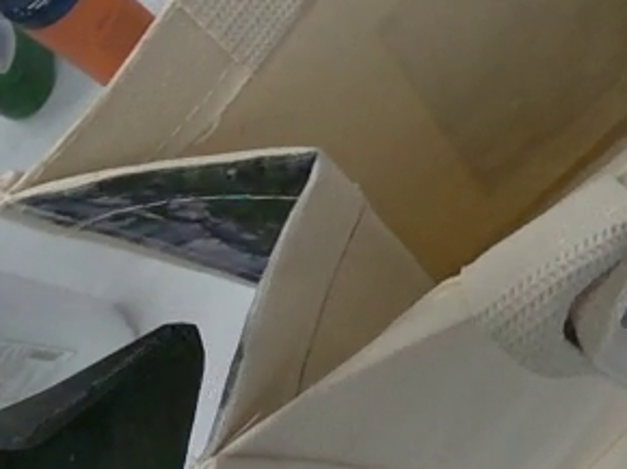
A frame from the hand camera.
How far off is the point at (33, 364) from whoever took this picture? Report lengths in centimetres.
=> Approx. 50.2 centimetres
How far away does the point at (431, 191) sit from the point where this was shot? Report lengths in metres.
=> Approx. 0.329 metres
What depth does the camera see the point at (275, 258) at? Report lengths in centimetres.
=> Approx. 17.3 centimetres
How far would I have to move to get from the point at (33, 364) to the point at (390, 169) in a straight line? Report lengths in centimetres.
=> Approx. 29.1 centimetres
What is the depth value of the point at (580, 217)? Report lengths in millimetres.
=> Approx. 159 millimetres
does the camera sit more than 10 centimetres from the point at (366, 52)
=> Yes
